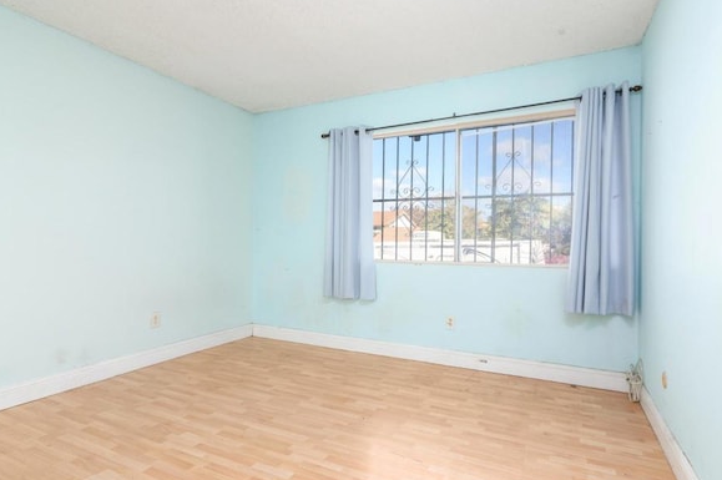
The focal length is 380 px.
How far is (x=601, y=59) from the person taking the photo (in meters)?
2.72

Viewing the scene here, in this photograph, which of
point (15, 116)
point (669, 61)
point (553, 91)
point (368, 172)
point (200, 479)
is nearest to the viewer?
point (200, 479)

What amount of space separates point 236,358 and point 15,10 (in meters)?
2.87

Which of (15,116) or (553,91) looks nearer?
(15,116)

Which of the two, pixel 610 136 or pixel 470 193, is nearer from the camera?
pixel 610 136

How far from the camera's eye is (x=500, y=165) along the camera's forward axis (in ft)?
10.2

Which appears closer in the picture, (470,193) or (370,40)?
(370,40)

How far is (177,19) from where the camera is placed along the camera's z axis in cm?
249

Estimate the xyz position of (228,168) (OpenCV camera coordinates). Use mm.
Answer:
(-1375, -742, 4003)

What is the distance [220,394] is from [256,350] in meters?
1.06

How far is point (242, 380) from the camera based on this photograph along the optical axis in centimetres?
287

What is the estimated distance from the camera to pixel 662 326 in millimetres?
1997

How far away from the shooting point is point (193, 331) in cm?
363

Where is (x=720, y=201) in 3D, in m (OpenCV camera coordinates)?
(1.29, -0.14, 1.32)

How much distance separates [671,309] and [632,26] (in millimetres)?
1828

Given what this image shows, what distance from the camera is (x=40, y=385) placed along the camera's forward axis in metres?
2.53

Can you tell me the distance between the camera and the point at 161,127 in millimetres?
3327

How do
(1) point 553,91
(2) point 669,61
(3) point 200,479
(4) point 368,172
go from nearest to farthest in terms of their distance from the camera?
(3) point 200,479
(2) point 669,61
(1) point 553,91
(4) point 368,172

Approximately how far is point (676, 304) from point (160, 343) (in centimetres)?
364

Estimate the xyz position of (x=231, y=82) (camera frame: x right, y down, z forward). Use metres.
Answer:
(-1.17, -1.42, 3.48)

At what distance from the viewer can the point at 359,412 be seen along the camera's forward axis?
232cm

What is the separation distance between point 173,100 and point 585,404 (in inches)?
158

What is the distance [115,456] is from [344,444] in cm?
109
